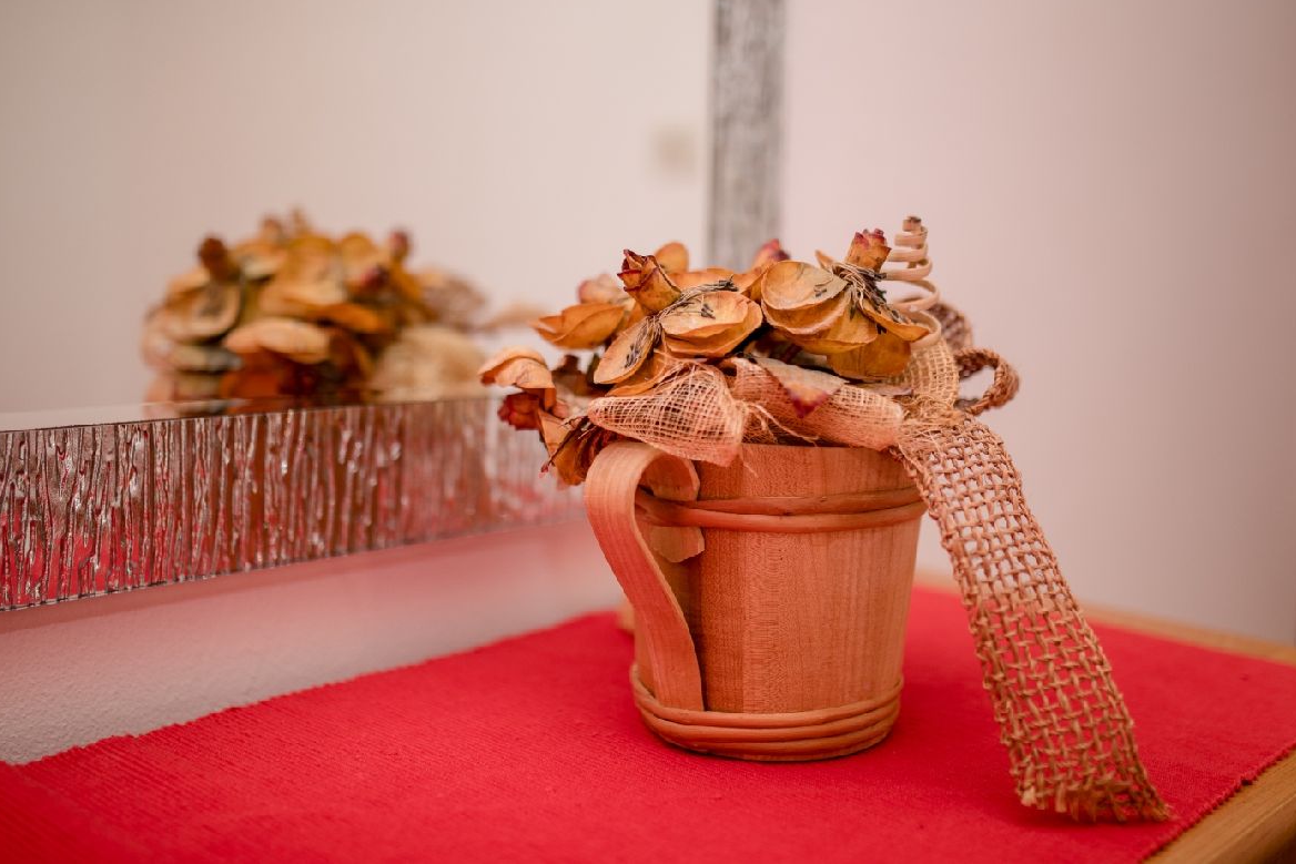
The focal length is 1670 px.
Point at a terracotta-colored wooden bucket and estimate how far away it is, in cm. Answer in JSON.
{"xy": [761, 595], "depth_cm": 61.5}
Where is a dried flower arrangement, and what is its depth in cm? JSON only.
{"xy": [816, 392], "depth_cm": 58.7}
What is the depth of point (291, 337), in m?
0.731
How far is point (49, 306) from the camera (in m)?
0.661
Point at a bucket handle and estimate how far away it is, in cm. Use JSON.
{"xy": [640, 560], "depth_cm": 59.7}
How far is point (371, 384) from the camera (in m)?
0.772
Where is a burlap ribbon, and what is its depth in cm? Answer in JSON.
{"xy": [1022, 605], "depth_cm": 59.4}
